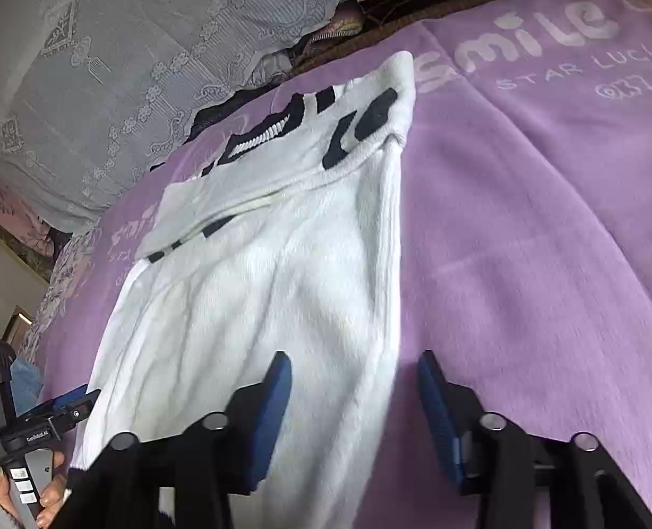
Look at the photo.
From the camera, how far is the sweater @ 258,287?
19.3 cm.
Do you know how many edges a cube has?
Twelve edges
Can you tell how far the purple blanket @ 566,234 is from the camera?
11.4 cm.
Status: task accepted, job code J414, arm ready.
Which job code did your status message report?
J414
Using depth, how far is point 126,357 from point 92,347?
18.1 cm.
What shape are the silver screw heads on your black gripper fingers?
They are round.
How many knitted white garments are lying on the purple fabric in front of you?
Just one
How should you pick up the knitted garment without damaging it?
Grip a thick fold of the fabric gently and lift slowly so the knit doesn't snag or stretch.
